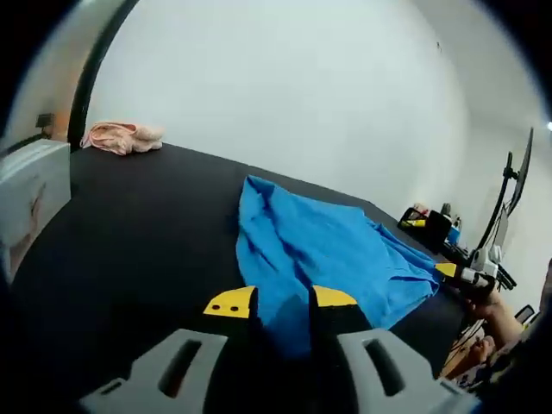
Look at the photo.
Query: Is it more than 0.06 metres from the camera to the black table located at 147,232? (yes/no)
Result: yes
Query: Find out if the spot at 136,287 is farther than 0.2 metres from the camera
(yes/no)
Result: no
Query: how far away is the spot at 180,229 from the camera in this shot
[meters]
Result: about 0.167 metres
